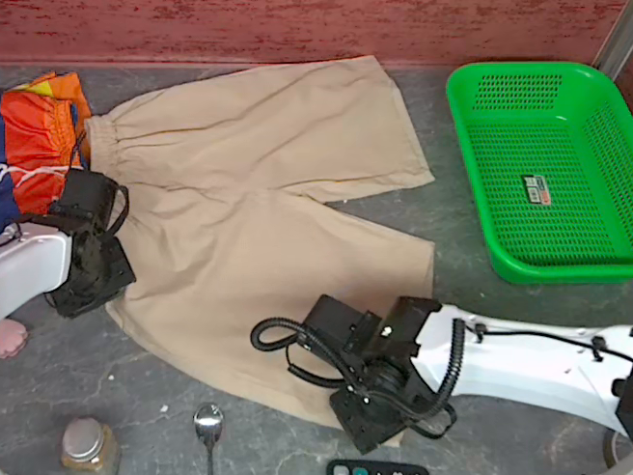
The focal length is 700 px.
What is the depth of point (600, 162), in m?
1.086
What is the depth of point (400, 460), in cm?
83.0
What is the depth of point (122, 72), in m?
1.238
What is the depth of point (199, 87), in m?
1.181
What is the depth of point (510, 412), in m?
0.872
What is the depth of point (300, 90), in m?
1.187
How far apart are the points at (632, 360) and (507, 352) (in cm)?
9.2
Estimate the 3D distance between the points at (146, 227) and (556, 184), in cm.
63.3
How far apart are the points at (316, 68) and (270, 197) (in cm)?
28.5
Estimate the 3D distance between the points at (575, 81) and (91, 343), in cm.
84.7
